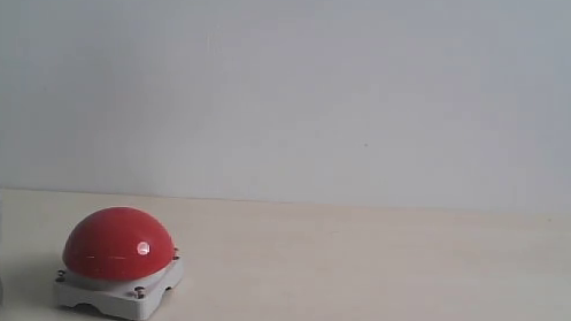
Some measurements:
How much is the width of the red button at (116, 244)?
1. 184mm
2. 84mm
2.
